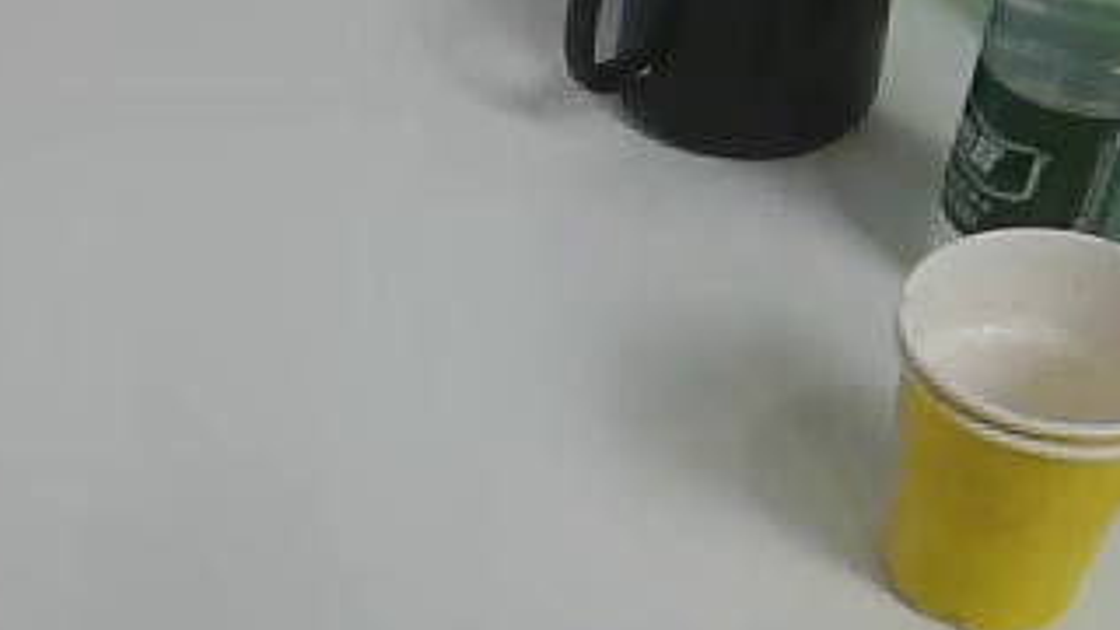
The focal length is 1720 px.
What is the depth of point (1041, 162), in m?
0.485
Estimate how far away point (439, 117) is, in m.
0.609
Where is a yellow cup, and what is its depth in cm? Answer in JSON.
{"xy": [1044, 432], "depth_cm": 38.3}
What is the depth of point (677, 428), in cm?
49.4
